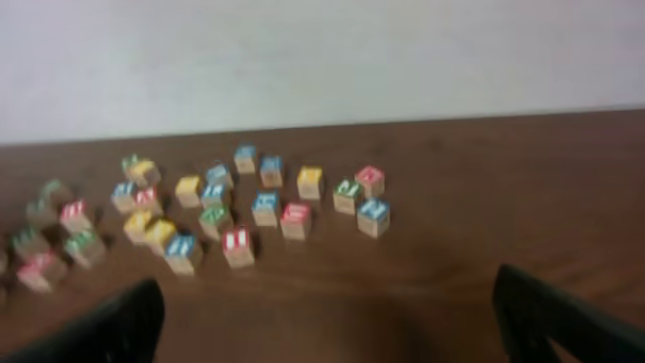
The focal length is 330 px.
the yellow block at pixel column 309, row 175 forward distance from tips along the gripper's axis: 0.343 m
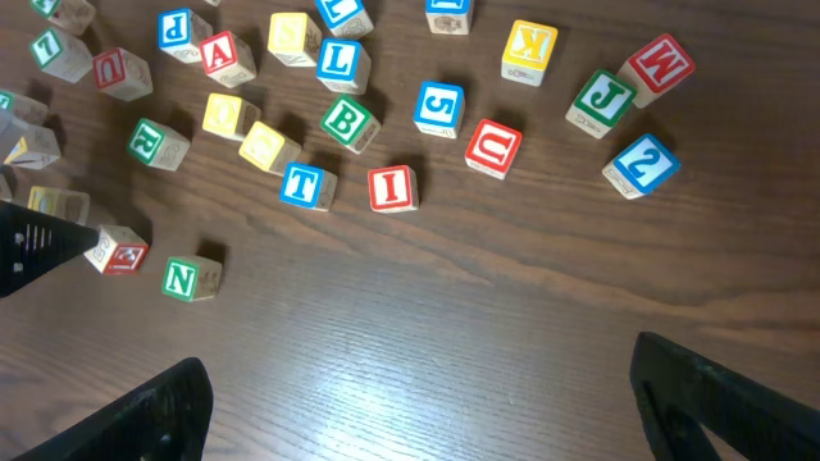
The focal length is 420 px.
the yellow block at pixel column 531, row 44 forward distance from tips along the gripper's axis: 0.234 m
